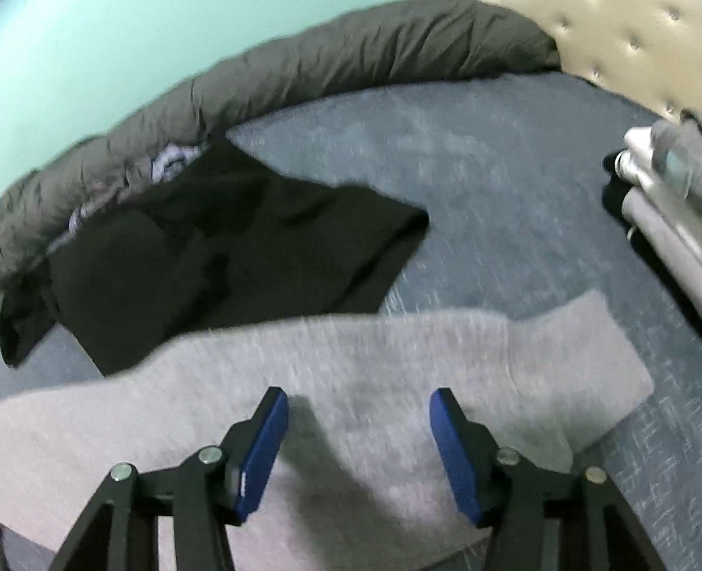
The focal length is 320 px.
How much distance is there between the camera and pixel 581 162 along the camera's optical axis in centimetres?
25.9

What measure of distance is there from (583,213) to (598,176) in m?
0.083

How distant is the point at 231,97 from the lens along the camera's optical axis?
49.9 cm

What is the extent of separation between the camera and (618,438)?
10.0 cm

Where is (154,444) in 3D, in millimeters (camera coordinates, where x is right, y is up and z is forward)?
(-97, -74, 119)

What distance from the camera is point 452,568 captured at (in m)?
0.088

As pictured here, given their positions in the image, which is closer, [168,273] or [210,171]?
[168,273]

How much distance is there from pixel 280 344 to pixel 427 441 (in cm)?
7.6

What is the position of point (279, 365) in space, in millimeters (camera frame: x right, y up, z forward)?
(-32, -34, 134)

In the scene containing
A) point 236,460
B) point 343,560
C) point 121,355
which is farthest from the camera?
point 121,355

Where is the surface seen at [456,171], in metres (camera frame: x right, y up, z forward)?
(0.102, 0.114, 0.287)

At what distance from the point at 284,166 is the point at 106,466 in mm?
372

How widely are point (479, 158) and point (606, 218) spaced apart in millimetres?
145

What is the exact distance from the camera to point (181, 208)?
23.1 cm

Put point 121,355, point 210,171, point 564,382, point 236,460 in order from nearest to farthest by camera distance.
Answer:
point 236,460 → point 564,382 → point 121,355 → point 210,171

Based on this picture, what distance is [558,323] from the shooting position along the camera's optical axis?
140 mm

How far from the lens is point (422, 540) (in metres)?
0.093

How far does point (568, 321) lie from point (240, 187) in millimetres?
249

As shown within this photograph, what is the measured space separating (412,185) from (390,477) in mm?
248

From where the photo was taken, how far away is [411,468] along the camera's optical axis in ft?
0.356

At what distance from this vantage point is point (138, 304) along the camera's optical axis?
0.201 m

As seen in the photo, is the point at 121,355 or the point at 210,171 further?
the point at 210,171

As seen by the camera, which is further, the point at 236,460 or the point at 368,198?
the point at 368,198
